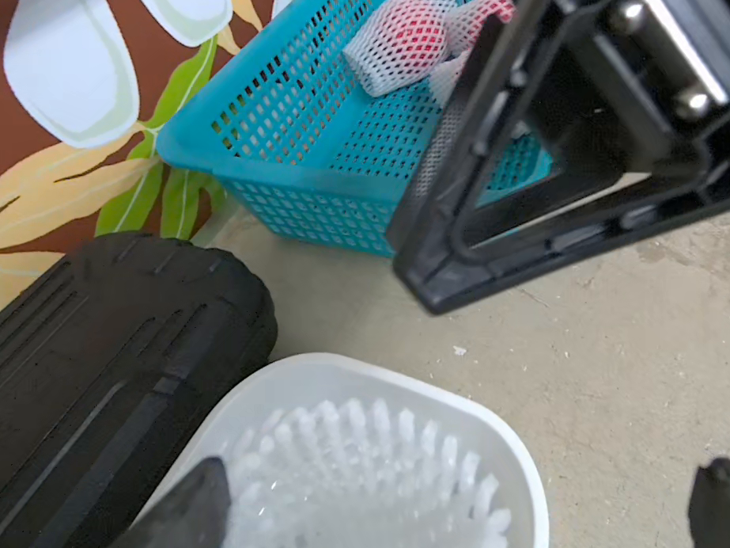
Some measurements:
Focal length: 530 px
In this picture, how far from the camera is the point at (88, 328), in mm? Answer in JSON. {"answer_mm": 333}
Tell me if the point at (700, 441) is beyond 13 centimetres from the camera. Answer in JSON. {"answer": true}
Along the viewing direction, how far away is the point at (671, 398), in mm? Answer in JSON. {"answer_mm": 287}
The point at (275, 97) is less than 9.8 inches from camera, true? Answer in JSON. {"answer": false}
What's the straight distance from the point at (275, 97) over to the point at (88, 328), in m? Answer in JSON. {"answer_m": 0.206}
